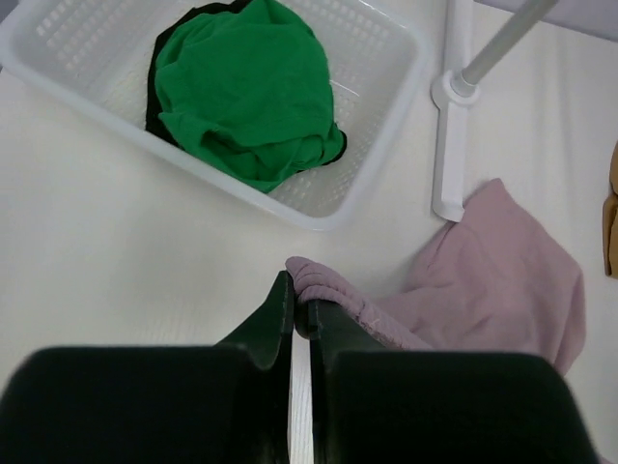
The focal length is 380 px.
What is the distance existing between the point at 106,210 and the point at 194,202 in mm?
90

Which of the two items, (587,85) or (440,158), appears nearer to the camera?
(440,158)

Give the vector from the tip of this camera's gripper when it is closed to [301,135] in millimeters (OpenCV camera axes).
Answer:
(-6, -113, 206)

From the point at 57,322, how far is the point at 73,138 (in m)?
0.197

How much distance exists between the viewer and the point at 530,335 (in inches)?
17.26

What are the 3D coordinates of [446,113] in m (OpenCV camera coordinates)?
(0.176, -0.157, 0.483)

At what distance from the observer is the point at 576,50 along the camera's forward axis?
58.2cm

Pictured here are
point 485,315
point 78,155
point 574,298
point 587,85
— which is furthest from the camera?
point 587,85

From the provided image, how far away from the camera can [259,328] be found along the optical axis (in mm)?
91

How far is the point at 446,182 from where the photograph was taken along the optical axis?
1.489 ft

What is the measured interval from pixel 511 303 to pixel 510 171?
17.6 centimetres

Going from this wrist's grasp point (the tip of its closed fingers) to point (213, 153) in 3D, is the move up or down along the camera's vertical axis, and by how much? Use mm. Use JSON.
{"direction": "up", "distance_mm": 94}

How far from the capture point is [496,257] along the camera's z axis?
46.0 cm

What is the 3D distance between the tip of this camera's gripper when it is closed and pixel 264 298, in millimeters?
259

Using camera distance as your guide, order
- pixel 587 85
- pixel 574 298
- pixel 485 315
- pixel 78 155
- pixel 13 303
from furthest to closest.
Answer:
pixel 587 85 > pixel 574 298 > pixel 485 315 > pixel 78 155 > pixel 13 303

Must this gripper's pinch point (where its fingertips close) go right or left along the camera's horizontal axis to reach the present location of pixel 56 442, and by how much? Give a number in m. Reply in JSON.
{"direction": "left", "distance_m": 0.019}

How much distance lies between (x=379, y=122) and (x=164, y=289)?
27.6 centimetres

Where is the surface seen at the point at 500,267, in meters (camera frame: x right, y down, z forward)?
(0.232, 0.039, 0.457)

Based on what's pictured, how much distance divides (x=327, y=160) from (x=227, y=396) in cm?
38.9

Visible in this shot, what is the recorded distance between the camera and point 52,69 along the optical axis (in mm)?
357

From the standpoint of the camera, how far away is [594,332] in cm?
45.6

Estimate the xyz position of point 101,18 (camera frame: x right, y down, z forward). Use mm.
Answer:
(-221, -230, 394)

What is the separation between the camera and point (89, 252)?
38.1 cm

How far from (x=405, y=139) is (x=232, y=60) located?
0.239 meters

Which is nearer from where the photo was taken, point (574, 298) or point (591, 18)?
point (574, 298)

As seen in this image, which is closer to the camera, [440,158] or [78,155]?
[78,155]

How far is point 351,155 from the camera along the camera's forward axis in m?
0.394
